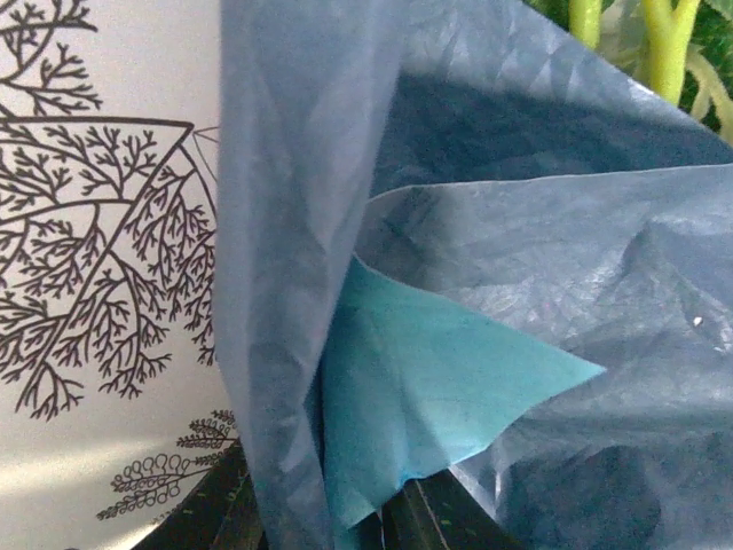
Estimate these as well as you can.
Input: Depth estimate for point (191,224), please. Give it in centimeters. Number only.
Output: 7.7
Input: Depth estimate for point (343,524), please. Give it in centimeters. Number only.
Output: 7.9
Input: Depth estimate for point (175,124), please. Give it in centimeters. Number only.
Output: 7.2
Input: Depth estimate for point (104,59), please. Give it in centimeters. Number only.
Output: 6.3
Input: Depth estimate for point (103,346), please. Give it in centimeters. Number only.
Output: 7.2
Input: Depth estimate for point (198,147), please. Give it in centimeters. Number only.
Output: 7.5
